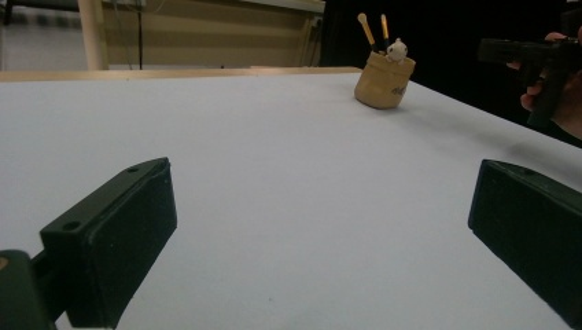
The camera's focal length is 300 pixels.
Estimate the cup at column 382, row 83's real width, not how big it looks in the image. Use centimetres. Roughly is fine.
7cm

